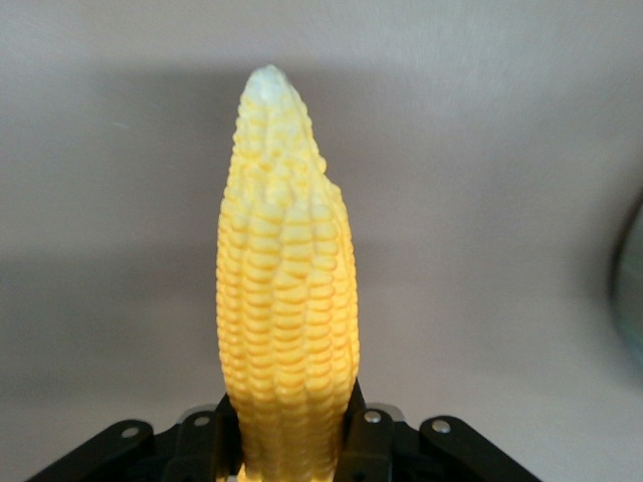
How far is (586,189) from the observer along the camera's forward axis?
8.74 inches

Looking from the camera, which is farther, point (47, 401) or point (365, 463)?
point (47, 401)

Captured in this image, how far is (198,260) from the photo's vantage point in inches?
9.85

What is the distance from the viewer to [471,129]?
0.211 meters

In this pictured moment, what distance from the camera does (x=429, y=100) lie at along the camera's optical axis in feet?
0.676

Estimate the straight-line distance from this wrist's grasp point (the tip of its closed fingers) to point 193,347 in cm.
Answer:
14.3

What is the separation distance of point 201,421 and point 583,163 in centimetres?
23.0

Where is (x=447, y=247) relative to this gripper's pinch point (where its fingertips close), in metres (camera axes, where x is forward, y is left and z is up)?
(0.076, -0.087, 0.057)

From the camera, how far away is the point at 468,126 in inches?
8.29

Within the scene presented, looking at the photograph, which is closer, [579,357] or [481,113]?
[481,113]

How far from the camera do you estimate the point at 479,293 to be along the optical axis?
253 millimetres

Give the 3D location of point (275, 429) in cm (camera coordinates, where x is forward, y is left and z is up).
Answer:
(11.5, 1.4, -5.6)

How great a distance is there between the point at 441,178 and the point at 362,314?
4.05 inches

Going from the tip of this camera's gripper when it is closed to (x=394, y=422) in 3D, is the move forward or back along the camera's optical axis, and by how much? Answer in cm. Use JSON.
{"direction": "back", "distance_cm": 4.3}

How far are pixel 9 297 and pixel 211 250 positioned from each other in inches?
6.00

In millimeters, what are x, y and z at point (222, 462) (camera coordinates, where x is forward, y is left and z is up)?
(105, 28, -60)

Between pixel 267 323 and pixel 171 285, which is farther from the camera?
pixel 171 285

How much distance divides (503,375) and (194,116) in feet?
0.882

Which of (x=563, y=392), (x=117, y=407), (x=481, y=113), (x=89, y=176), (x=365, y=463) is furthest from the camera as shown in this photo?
(x=117, y=407)

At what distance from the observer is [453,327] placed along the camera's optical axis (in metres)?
0.264

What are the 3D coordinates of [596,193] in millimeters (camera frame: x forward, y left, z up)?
(223, -158, 29)

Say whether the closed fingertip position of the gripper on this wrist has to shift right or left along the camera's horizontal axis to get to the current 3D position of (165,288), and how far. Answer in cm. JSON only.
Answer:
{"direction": "left", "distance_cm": 9.6}

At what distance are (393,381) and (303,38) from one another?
9.14 inches

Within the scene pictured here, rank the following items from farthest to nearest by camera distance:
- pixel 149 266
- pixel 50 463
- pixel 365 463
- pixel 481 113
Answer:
pixel 50 463 → pixel 149 266 → pixel 481 113 → pixel 365 463

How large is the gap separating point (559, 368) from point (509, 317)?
0.060 m

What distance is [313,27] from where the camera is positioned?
19.4cm

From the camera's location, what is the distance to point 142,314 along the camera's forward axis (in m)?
0.269
